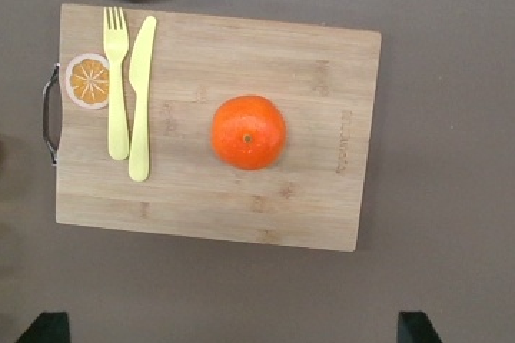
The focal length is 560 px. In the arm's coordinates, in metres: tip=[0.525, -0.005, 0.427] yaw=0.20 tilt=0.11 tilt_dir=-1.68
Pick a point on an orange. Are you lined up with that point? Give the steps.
Orange: pixel (248, 123)
Where the gripper would land: (274, 95)
Error right in the picture ≈ -0.023 m
Error up in the picture ≈ -0.016 m
Picture right, in the arm's axes = (cos(yaw), sin(yaw)) = (cos(0.20), sin(0.20)) = (0.980, 0.199)
Picture up, in the arm's axes = (-sin(yaw), cos(yaw)) = (-0.199, 0.980)
Move = error right × picture right + error up × picture up = -0.023 × (0.980, 0.199) + (-0.016) × (-0.199, 0.980) = (-0.019, -0.020) m
Target = tip + move = (0.525, -0.005) + (-0.019, -0.020) = (0.506, -0.025) m
Distance to move = √((-0.019)² + (-0.020)²) = 0.028 m
Lined up (within 0.02 m)? 0.028 ≥ 0.02, so no
